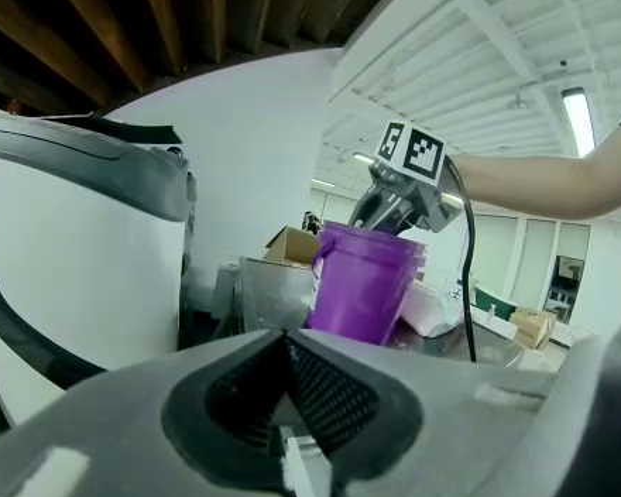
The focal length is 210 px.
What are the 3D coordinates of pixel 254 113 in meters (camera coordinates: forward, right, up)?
(1.303, -0.381, 0.965)

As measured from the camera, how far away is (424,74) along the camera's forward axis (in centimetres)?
152.6

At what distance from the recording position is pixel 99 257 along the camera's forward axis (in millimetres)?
193

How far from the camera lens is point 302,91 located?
141.1 centimetres

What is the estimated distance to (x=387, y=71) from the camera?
5.333ft

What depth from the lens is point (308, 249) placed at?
111.6 centimetres

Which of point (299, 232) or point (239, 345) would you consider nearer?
point (239, 345)

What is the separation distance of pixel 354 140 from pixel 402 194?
12.085 ft

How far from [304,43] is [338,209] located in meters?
4.515

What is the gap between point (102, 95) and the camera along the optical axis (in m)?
0.739

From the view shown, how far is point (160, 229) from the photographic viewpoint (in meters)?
0.262

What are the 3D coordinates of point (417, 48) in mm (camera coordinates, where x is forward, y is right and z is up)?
(1242, 943, 1582)

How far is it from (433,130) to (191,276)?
10.876 ft

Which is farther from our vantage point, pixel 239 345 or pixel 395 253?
pixel 395 253

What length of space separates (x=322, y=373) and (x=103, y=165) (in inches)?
12.34

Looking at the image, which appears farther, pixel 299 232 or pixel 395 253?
pixel 299 232

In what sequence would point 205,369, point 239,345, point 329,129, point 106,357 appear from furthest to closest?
point 329,129, point 106,357, point 239,345, point 205,369

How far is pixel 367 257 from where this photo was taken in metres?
0.272

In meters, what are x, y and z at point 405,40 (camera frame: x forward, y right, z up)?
(1.024, 0.715, 1.385)

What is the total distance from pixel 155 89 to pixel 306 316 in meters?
1.603

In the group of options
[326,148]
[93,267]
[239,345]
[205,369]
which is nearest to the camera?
[205,369]

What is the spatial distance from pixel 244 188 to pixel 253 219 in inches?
9.57

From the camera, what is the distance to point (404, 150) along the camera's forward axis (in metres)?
0.236
